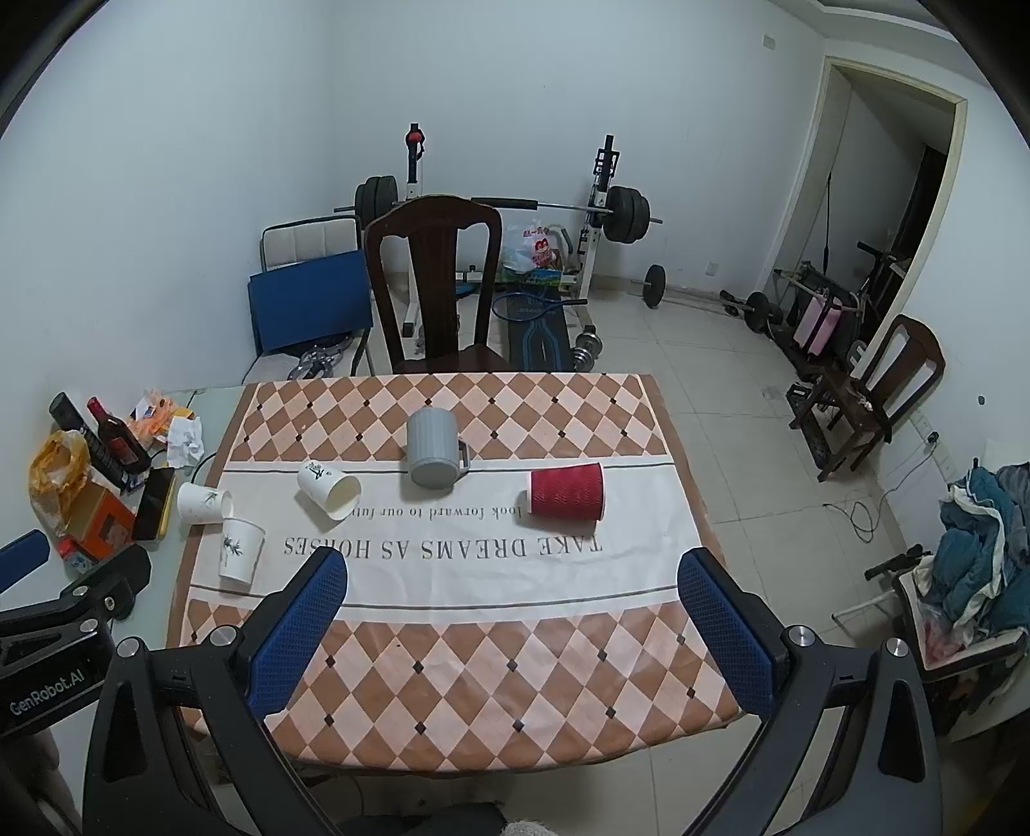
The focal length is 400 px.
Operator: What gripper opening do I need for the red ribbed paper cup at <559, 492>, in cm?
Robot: 7.4
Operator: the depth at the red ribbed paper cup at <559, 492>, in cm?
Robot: 55.7
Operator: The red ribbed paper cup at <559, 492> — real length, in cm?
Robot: 10.8
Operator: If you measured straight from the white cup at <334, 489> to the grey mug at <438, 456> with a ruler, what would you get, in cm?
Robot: 16.3
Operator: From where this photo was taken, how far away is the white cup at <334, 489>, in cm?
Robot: 53.7
